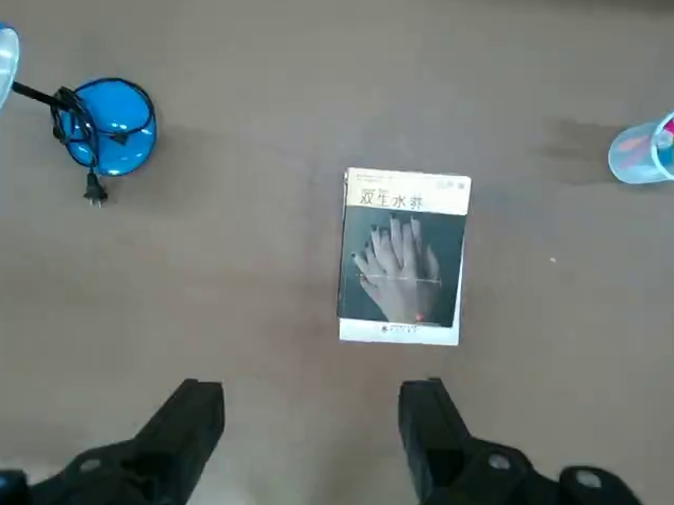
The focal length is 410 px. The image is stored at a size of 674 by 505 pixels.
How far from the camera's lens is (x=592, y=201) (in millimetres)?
602

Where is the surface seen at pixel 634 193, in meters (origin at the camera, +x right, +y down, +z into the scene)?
(0.437, -0.087, 0.598)

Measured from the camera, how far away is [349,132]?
23.86 inches

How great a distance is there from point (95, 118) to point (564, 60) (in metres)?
0.677

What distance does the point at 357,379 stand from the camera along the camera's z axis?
649 millimetres

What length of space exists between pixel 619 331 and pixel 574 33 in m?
0.445

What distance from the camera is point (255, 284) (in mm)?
639

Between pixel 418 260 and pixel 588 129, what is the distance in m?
0.314

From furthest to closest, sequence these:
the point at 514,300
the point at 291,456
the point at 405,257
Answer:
the point at 291,456 → the point at 514,300 → the point at 405,257

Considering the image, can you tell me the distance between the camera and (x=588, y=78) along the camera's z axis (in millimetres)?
582

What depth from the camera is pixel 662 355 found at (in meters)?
0.623

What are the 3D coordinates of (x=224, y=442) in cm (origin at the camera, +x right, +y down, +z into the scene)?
(-18.5, 31.3, 67.1)

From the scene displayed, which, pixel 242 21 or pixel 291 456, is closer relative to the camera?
pixel 242 21

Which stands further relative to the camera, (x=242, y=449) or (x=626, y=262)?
(x=242, y=449)

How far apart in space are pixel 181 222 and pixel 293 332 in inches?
9.54

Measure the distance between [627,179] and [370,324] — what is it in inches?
16.84

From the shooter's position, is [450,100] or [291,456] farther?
[291,456]

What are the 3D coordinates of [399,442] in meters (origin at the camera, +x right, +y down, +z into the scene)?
(0.102, 0.307, 0.658)

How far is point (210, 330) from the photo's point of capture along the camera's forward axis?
2.132 feet

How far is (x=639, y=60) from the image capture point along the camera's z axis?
0.576 metres

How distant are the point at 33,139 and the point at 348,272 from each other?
20.51 inches

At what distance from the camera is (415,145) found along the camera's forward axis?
60.4cm

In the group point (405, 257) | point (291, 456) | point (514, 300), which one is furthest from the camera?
point (291, 456)
